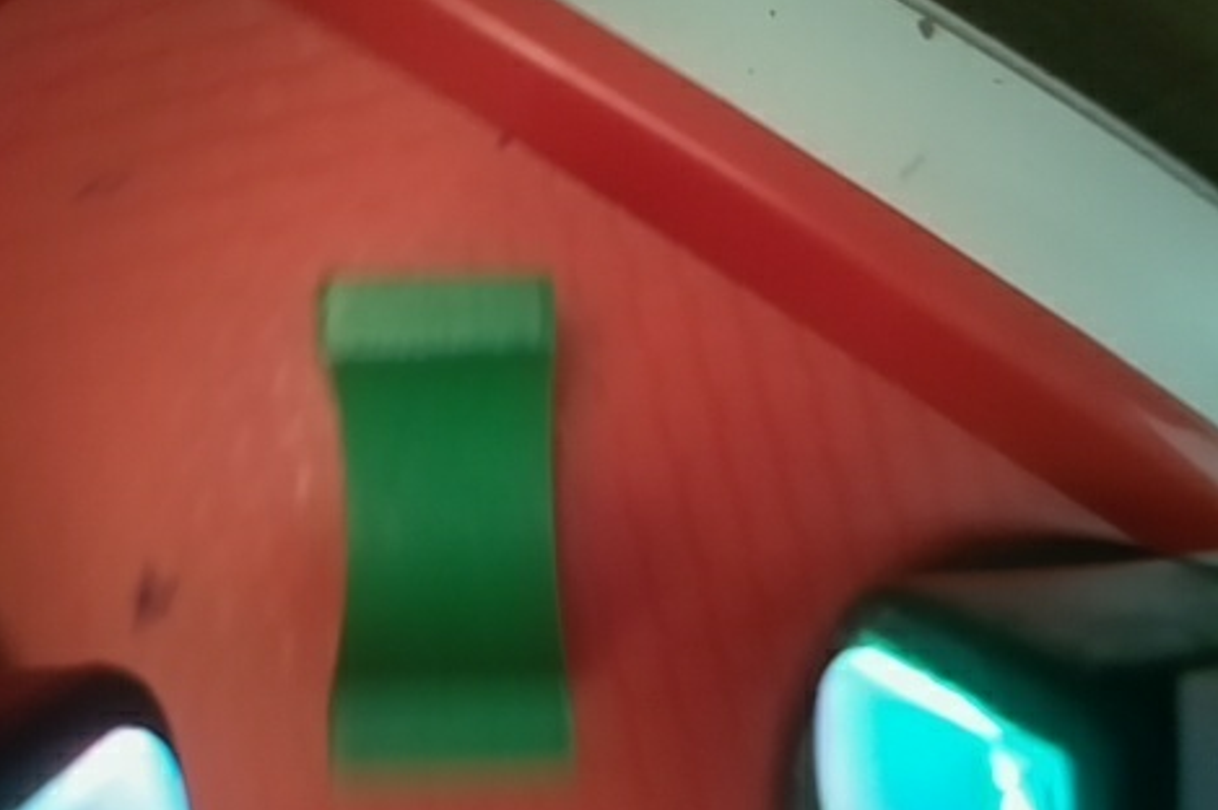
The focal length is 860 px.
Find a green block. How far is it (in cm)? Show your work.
Location: (450, 533)
Edges: (440, 275), (453, 776)
Span in pixels = sqrt((453 - 440)**2 + (776 - 275)**2) = 501 px
Actual span ~ 7.3 cm
Depth = focal length * actual span / span in pixels = 860 * 7.3 / 501 = 12.5 cm
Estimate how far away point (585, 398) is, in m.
0.139
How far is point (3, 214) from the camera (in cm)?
14.0
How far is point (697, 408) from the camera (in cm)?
13.9
